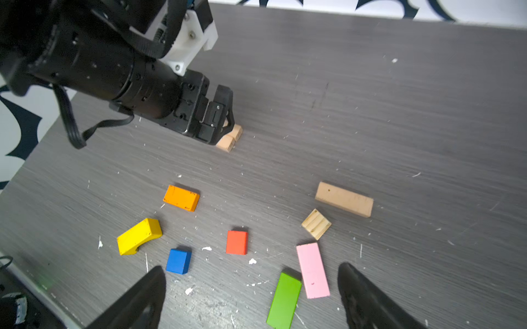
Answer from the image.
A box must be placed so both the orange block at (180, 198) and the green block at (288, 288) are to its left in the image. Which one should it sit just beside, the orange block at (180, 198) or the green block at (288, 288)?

the green block

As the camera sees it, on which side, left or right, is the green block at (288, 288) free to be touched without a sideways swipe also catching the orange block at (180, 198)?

right

